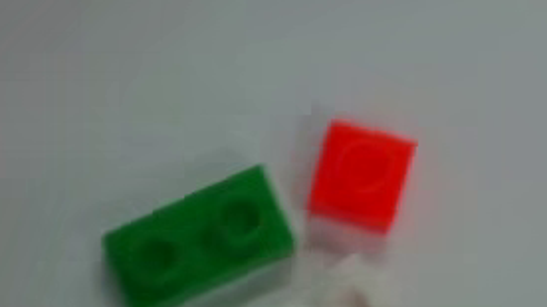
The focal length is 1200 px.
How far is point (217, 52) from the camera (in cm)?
22.2
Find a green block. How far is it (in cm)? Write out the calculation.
Pixel: (228, 228)
Edges: (117, 280), (277, 207)
Size in the image = sqrt((277 - 117)^2 + (280 - 207)^2) = 176 px
True size ≈ 3.0 cm
Depth = focal length * true size / size in the image = 1200 * 3.0 / 176 = 20.5 cm
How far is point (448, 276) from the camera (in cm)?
21.5
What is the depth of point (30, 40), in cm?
22.3
